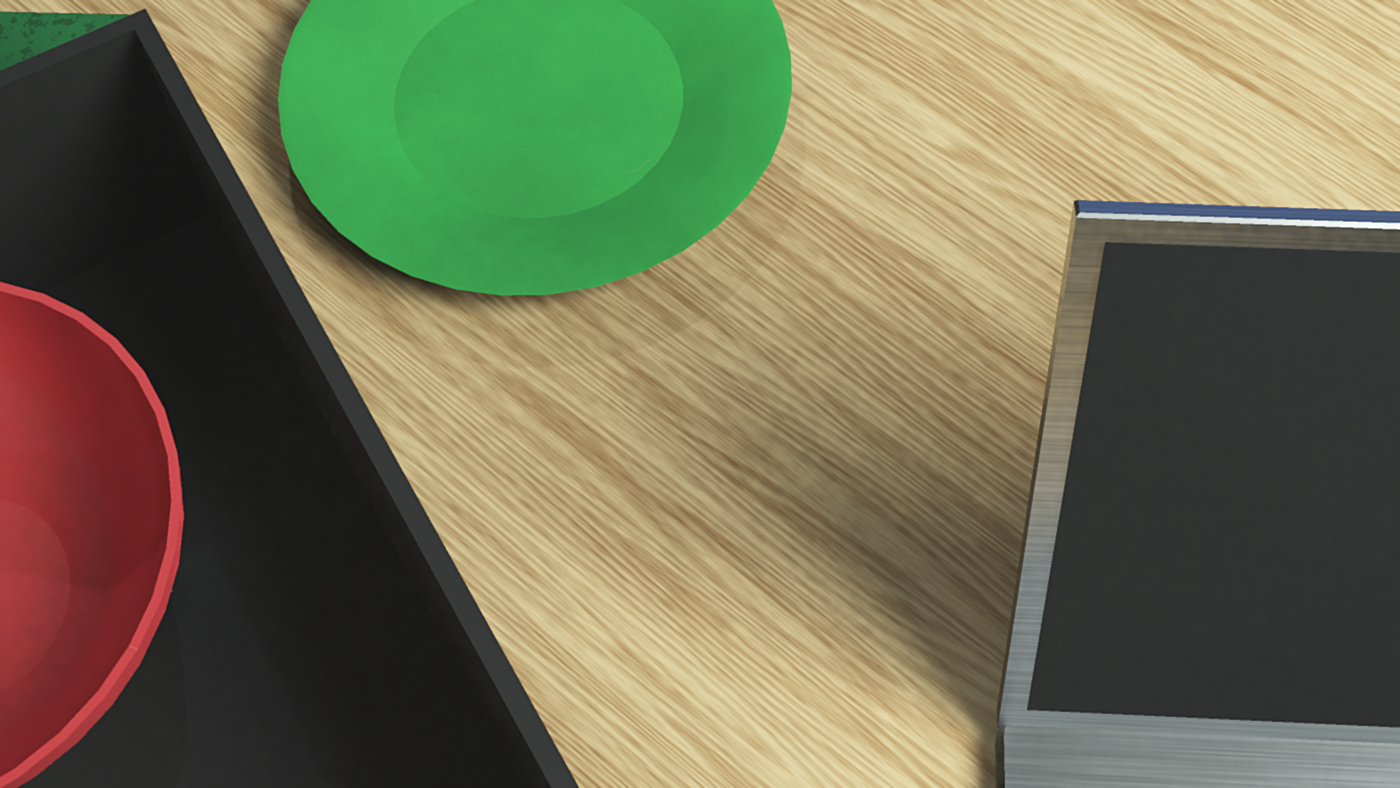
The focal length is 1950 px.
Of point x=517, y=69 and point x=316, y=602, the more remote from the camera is point x=517, y=69.
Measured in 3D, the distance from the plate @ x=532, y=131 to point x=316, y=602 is 223 mm.
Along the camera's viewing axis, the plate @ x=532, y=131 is 819 mm out.
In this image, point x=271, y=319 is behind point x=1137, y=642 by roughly 127 mm.
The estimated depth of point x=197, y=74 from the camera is 842 mm.
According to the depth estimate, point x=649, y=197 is 796 mm from the camera.
